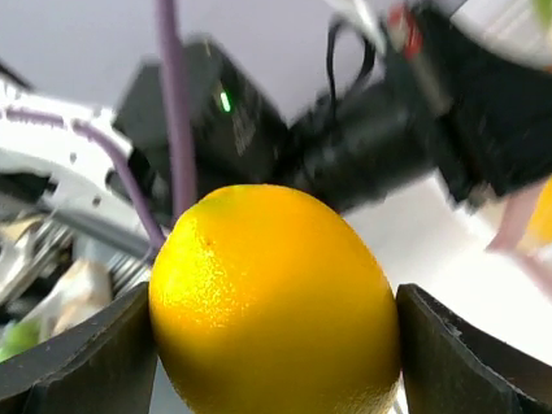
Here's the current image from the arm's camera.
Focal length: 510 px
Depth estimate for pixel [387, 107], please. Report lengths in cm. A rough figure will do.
24 centimetres.
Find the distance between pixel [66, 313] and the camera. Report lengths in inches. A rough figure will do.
Roughly 37 inches.
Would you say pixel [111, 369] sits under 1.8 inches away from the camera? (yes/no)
No.
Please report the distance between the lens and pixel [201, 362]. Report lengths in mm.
About 113 millimetres from the camera.
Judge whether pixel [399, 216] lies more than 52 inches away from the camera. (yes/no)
No.
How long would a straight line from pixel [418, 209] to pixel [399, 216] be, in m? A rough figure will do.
Looks like 0.03 metres.
